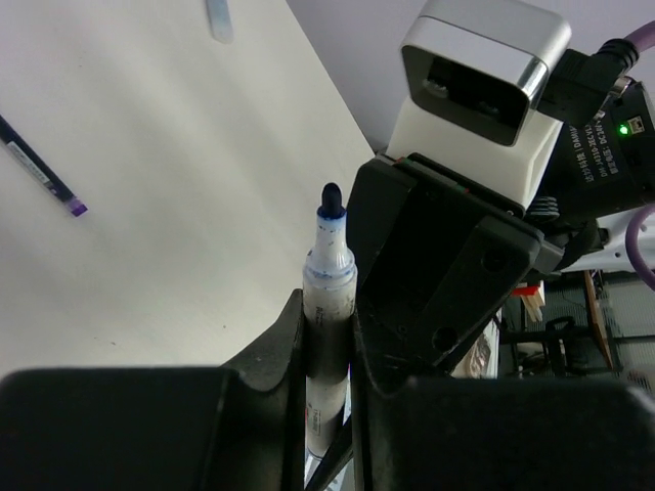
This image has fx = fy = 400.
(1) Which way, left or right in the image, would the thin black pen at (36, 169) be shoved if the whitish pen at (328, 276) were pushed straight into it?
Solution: Left
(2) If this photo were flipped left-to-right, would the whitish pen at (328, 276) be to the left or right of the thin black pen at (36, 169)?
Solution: Left
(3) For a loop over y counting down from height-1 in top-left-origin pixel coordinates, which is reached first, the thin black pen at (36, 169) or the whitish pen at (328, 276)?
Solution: The whitish pen
